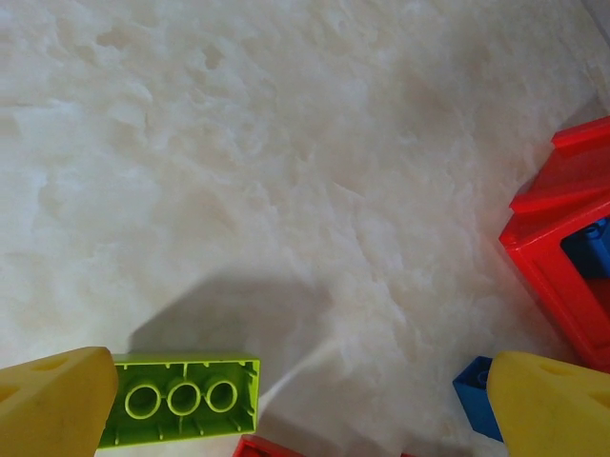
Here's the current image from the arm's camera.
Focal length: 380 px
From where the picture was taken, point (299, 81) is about 22.4 centimeters away.
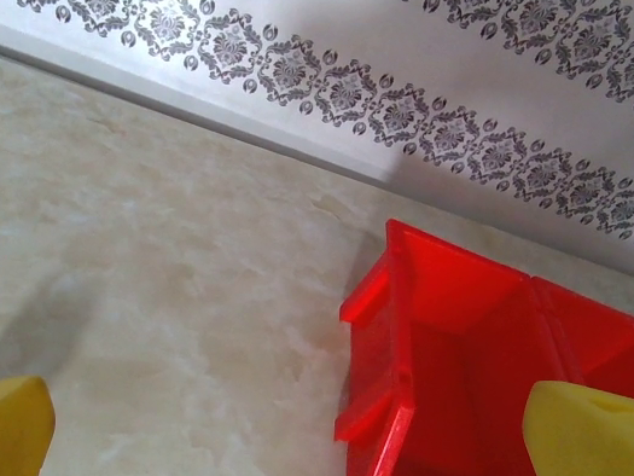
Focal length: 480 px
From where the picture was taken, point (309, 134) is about 49.6 centimeters away.
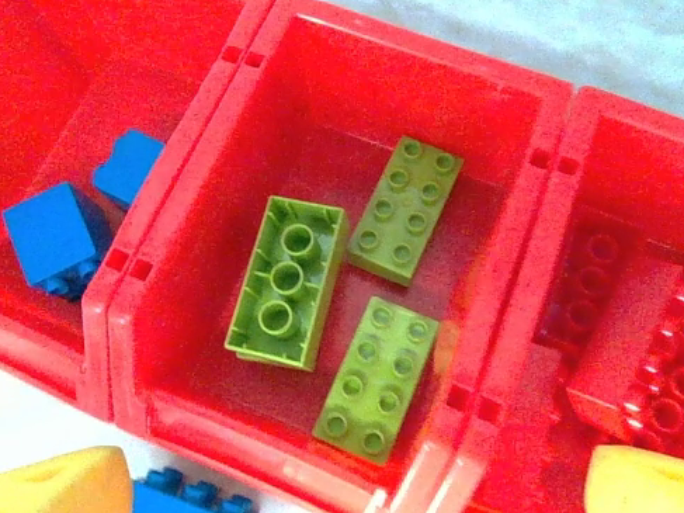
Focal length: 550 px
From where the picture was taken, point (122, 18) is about 26.6 centimeters away.
